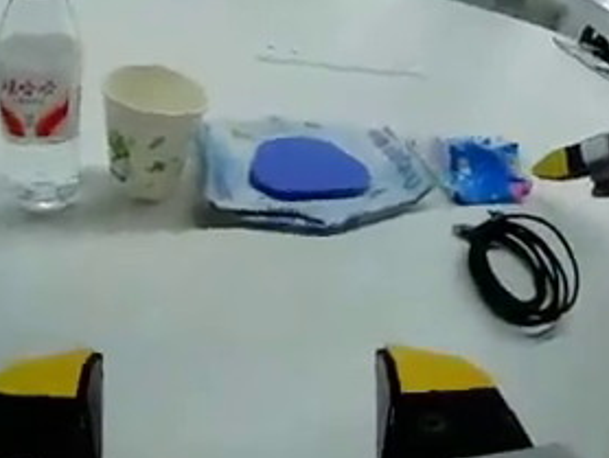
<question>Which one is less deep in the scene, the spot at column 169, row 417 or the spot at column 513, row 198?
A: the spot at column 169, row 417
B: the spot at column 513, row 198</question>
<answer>A: the spot at column 169, row 417</answer>
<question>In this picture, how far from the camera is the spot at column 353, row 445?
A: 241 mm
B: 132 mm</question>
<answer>A: 241 mm</answer>
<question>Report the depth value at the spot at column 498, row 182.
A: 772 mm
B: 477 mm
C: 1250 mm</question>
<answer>B: 477 mm</answer>
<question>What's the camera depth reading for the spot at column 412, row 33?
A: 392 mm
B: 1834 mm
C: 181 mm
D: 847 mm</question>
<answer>D: 847 mm</answer>
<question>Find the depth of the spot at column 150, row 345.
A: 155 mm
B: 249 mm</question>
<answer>B: 249 mm</answer>
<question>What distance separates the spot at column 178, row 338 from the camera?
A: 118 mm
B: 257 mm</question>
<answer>B: 257 mm</answer>
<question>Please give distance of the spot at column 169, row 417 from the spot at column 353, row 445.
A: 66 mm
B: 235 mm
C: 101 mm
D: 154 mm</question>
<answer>C: 101 mm</answer>
